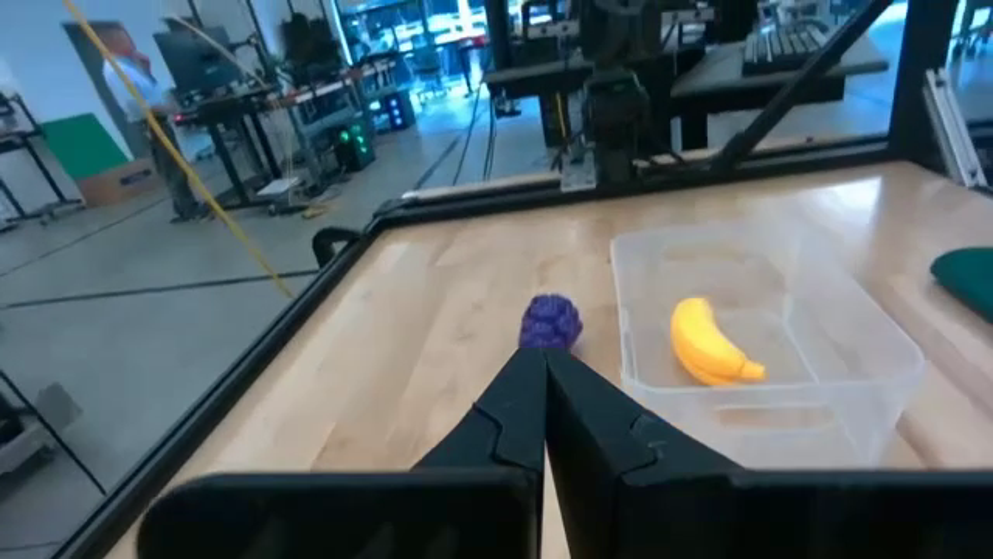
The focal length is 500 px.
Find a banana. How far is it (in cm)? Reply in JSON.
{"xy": [716, 362], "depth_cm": 32.6}
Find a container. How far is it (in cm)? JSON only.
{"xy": [809, 420], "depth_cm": 30.4}
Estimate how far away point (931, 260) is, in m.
0.425
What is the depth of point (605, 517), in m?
0.065
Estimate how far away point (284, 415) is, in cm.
40.7
